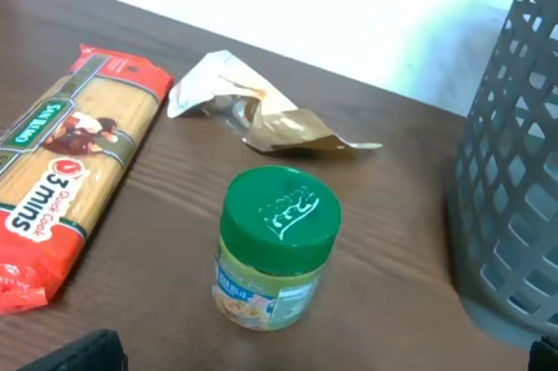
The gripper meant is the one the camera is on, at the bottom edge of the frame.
Which direction, left or right, aligns the end effector with the pale wrapper at (222,85)? Use a full sentence. With the gripper as reference, the pale wrapper at (222,85) sits to the left.
What distance along the pointing axis separates the jaws from the long red pasta packet at (0,233)? Measure in centimeters. Use a full sentence. To be level with the long red pasta packet at (0,233), the gripper must still advance 13.2 centimetres.
How far is the green lid at (281,208) in front of your fingers, counting only the direction they point? Measure in centimeters. Use a full sentence. The forward distance from the fingertips along the gripper's pointing direction to the green lid at (281,208) is 13.4 centimetres.
Tell me the sideways offset of the green lid at (281,208) relative to the end effector. Measure in centimeters. Use a full sentence. The arm's lateral step to align the jaws with the green lid at (281,208) is 2.4 centimetres left.
Should the end effector go left or right so it's aligned with the long red pasta packet at (0,233)? Use a full sentence. With the gripper as reference, the long red pasta packet at (0,233) sits to the left.
How far does the arm still need to advance before the fingertips are even with the pale wrapper at (222,85)? Measure in centimeters. Use a full sentence. The pale wrapper at (222,85) lies ahead of the gripper tips, along the gripper axis, by 34.6 centimetres.
